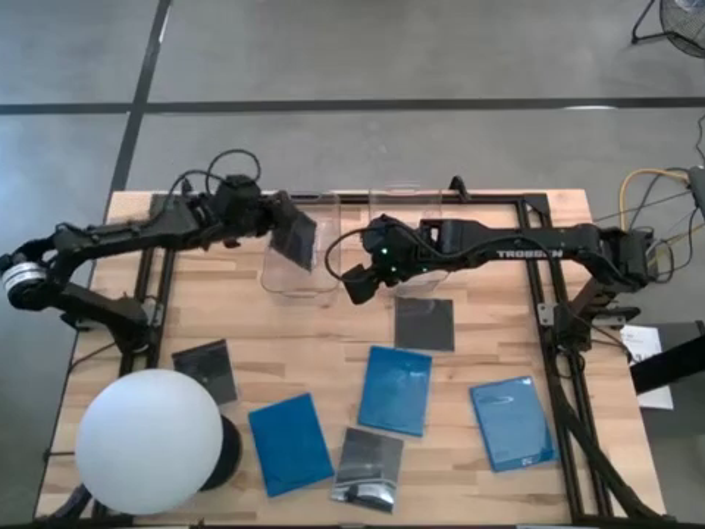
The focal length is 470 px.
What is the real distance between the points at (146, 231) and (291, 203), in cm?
27.0
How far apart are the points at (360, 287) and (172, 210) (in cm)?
34.3
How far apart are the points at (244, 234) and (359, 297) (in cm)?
25.7
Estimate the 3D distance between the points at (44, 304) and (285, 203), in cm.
42.4
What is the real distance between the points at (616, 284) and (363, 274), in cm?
38.4
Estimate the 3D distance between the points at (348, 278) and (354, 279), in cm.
1.0
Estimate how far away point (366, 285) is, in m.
0.81
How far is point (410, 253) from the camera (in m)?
0.74
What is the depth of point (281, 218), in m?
0.89
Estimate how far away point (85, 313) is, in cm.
80.5
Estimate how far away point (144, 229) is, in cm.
74.8
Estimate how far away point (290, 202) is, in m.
0.89
